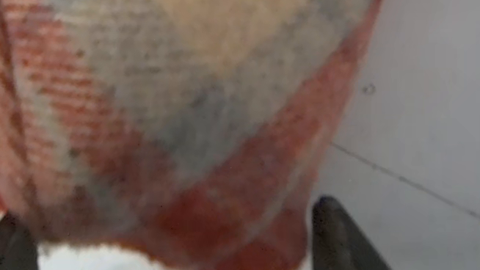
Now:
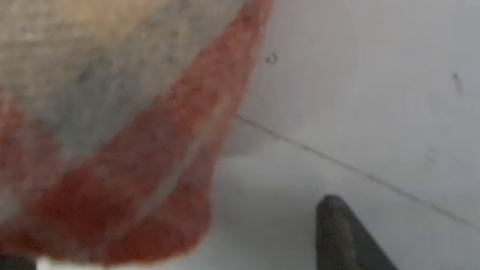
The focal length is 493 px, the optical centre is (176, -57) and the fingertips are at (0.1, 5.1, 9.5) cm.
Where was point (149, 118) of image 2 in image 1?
[257, 144]
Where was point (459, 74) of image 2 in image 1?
out of view
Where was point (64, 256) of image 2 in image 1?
[175, 267]
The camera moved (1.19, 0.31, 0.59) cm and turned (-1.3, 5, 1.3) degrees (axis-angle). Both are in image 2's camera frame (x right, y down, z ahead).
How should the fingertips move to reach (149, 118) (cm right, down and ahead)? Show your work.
Match in image 1: (257, 144)
Lens distortion: small
With the camera's turn undone = (257, 144) rotated by (1.3, -5, -1.3) degrees = (217, 128)
Shift in x = 217 - 149 = 68 px
Pixels from centre = 217 - 176 = 41 px
Depth = (focal length * move right - pixels from centre * move ahead) / shift = (493 * 1.19 - 41 * 0.59) / 68 = (586.67 - 24.19) / 68 = 562.48 / 68 = 8.3 cm
Right of the camera ≈ -0.4 cm
Down from the camera ≈ 2.7 cm
From the fingertips = (right, down, depth) - fingertips = (-0.4, 2.7, 8.3) - (0.1, 5.1, 9.5) = (-0.5, -2.4, -1.2) cm
If I closed now, would that point be between the fingertips? no
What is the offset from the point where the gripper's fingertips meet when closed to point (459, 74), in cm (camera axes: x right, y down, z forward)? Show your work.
Match in image 1: out of view, so can't triangulate
Depth ≈ 8.6 cm
Right of the camera ≈ 5.0 cm
Down from the camera ≈ 2.1 cm
From the fingertips = (right, down, depth) - fingertips = (5.0, 2.1, 8.6) - (0.1, 5.1, 9.5) = (4.9, -3.0, -0.9) cm
If I closed now, would that point be between the fingertips? no
